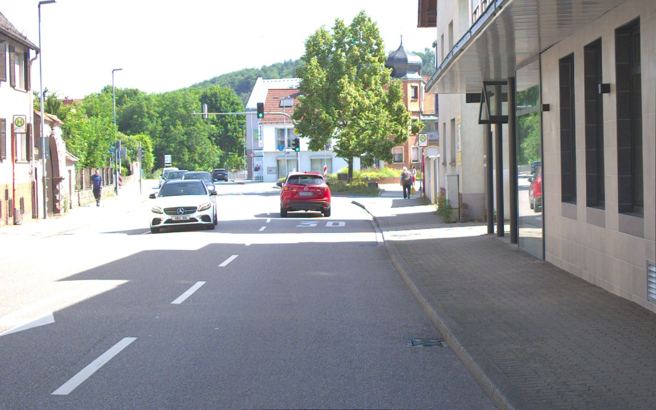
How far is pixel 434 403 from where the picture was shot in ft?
26.1

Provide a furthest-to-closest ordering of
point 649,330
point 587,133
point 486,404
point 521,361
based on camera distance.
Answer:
point 587,133 → point 649,330 → point 521,361 → point 486,404

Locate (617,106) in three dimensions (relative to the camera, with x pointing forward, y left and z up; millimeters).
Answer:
(13051, -3254, 1049)

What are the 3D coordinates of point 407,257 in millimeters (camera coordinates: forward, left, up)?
(21183, -1470, -1021)

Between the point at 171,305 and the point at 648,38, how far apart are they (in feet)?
20.6

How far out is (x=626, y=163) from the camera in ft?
43.0

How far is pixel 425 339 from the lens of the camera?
11.1 m

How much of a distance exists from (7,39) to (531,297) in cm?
2944

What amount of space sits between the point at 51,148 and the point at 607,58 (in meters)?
33.6

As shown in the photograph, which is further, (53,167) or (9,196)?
(53,167)

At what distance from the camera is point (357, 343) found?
1072 centimetres

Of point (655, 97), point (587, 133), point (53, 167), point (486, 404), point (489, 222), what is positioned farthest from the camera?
point (53, 167)

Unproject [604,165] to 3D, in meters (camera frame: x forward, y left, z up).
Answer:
(14.85, -3.53, 0.45)

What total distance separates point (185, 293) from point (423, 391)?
754 centimetres

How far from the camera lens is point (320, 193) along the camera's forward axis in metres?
41.7

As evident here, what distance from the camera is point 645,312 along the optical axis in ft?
37.8

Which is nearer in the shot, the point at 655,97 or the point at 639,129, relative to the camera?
the point at 655,97

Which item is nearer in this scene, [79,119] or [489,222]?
[489,222]

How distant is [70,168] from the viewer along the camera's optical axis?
5189 cm

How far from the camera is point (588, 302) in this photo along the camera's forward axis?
1255 cm

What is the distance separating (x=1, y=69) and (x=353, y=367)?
31.8 meters

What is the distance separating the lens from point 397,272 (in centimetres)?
1920

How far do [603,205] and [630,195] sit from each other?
2349 mm
